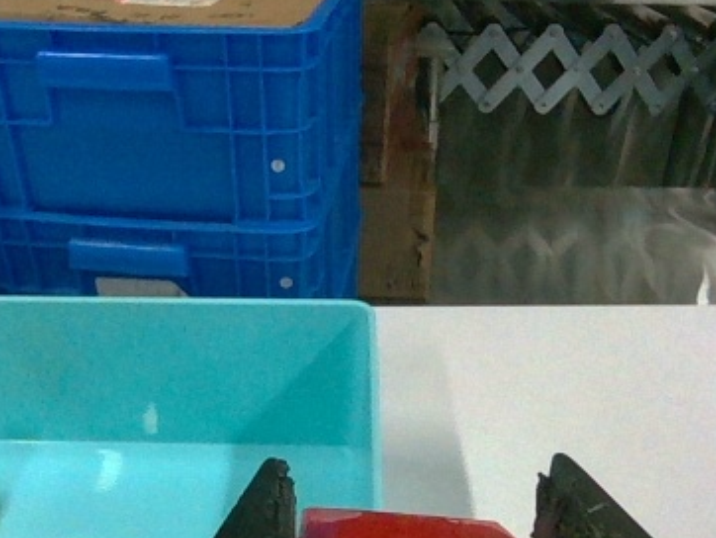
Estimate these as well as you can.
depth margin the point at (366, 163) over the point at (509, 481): 23.8 inches.
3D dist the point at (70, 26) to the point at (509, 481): 18.1 inches.
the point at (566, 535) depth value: 3.3 inches.
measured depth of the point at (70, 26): 24.0 inches.
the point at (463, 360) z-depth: 22.7 inches.
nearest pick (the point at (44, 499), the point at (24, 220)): The point at (44, 499).
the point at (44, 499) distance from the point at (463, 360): 11.7 inches.
